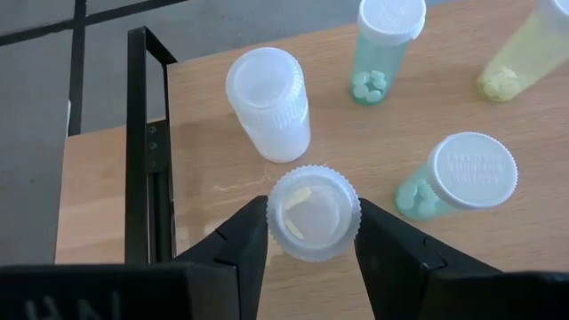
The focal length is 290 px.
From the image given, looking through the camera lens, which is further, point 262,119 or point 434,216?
point 434,216

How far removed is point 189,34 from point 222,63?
1406 millimetres

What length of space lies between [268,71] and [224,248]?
7.3 cm

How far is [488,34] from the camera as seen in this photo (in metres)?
0.173

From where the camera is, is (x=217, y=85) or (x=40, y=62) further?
(x=40, y=62)

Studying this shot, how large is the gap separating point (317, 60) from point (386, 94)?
0.048 metres

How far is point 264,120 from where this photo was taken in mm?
113

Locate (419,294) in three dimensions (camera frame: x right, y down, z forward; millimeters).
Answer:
(27, 27, 58)

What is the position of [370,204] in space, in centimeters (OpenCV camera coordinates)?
(2.8, 1.4, 9.6)

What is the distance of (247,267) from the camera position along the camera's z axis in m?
0.067

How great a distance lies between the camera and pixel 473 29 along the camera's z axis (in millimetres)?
175

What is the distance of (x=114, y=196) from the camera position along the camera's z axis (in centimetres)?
32.9

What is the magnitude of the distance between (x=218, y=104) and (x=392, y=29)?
11.1cm

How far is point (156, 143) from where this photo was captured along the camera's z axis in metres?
0.321

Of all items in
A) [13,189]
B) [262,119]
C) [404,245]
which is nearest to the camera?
[404,245]

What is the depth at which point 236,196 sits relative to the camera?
164mm

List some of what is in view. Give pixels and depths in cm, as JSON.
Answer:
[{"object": "white-capped medicine bottle", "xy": [314, 213], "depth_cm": 9.5}]

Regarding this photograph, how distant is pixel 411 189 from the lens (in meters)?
0.139
